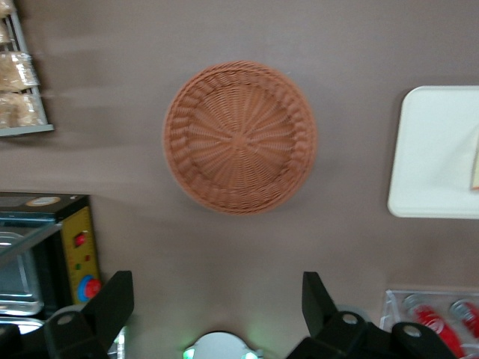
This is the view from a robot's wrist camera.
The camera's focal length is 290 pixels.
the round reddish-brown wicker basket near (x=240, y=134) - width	11 in
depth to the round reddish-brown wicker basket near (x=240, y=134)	23 in
